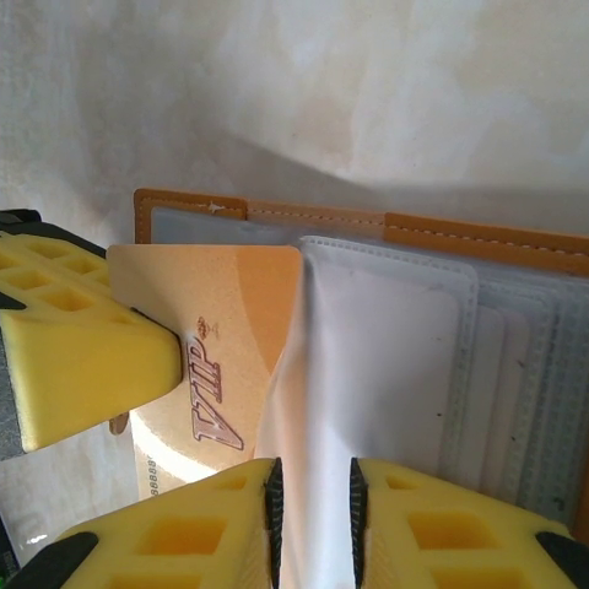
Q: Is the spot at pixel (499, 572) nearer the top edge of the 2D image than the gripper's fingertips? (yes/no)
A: no
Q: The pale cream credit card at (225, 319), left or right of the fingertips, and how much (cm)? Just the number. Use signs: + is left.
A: +2.2
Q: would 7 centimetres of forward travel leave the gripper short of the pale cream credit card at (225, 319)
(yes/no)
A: no
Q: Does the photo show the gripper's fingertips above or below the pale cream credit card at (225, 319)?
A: below
